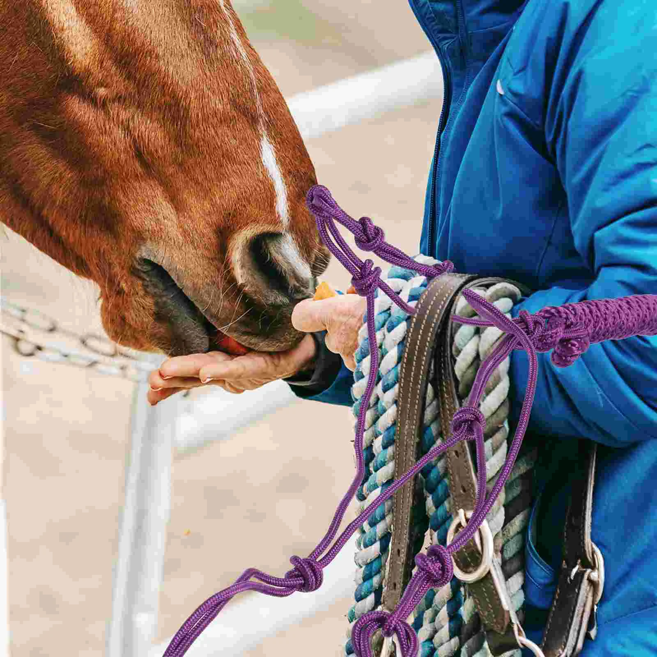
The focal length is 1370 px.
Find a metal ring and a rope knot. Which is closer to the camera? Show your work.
Metal ring: pixel (482, 547), depth: about 110.9 cm
Rope knot: pixel (555, 337), depth: about 98.4 cm
Depths: 98.4 < 110.9
Answer: rope knot
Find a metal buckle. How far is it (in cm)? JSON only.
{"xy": [598, 588], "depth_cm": 109.5}
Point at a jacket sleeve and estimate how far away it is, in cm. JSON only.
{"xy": [325, 377], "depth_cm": 143.1}
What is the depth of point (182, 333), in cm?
138.8
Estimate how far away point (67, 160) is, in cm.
136.3
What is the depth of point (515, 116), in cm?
107.7
